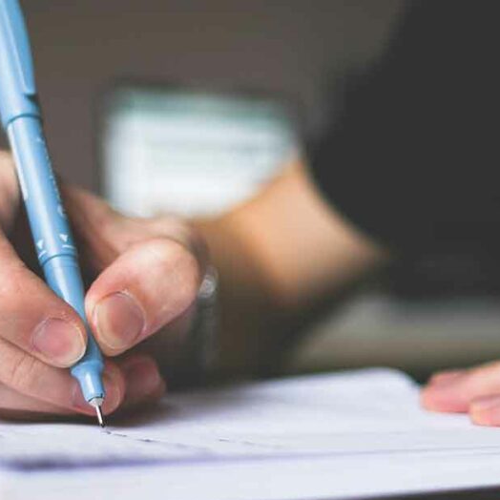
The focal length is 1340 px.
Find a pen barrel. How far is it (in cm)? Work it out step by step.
Location: (49, 219)
Edge pixels: (17, 117), (99, 369)
Span in pixels = sqrt((99 - 17)**2 + (369 - 117)**2) = 265 px
True span ~ 8.2 cm
Depth = focal length * true span / span in pixels = 1340 * 8.2 / 265 = 41.5 cm
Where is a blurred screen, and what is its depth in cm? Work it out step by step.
Location: (191, 149)
Edge pixels: (102, 158), (294, 136)
Span in pixels = sqrt((294 - 102)**2 + (158 - 136)**2) = 193 px
True span ~ 17.9 cm
Depth = focal length * true span / span in pixels = 1340 * 17.9 / 193 = 124.3 cm
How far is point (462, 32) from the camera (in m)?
0.684
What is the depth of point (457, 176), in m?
0.692
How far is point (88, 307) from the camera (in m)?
0.397
